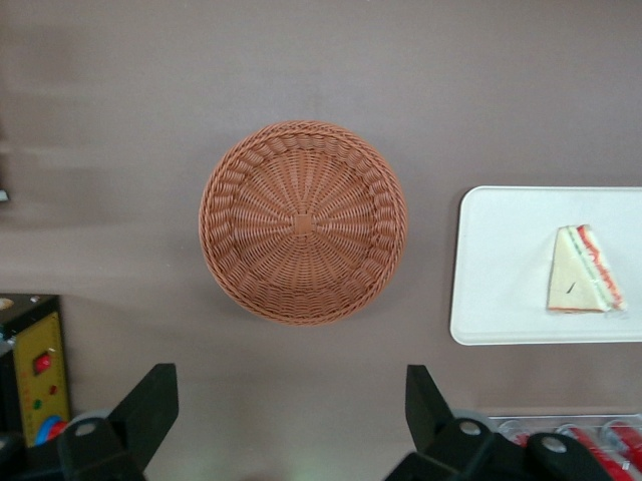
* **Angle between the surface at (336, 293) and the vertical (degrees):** 51
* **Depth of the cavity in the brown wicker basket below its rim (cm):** 4.3
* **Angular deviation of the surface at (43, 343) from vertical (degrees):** 1
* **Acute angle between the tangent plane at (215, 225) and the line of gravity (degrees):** 32
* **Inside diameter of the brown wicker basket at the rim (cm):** 27.6
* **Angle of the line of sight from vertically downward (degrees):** 11
